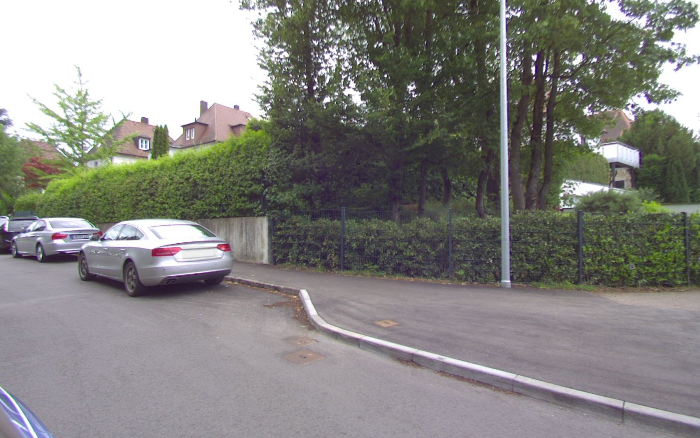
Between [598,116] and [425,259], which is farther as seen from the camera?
[598,116]

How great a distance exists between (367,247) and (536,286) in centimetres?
388

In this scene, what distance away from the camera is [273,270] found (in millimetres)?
10183

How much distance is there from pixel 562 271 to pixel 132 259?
8074mm

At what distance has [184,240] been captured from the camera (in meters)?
7.18

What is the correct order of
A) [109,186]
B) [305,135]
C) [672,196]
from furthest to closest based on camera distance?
[672,196] > [109,186] > [305,135]

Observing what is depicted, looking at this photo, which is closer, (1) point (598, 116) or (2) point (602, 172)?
(1) point (598, 116)

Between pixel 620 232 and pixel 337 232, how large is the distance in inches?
234

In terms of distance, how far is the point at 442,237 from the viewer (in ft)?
29.4

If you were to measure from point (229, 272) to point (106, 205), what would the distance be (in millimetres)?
13119

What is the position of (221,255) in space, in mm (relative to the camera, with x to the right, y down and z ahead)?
(-2479, 676, 7807)

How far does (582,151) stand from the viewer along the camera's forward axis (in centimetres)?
1481

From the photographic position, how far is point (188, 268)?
23.5 feet

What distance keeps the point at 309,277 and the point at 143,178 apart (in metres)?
10.4

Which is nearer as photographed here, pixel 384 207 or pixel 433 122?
pixel 433 122

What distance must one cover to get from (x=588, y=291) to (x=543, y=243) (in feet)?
3.74

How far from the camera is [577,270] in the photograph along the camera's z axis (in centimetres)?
800

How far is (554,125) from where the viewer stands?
47.2 feet

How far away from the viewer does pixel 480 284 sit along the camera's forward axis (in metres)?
8.34

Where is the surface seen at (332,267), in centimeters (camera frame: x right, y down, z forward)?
(-42, 113, 969)

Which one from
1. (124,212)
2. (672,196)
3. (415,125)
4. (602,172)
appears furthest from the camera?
(672,196)

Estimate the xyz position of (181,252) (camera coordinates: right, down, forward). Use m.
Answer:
(-3.02, 0.58, 7.23)

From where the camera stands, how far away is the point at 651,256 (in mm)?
8243
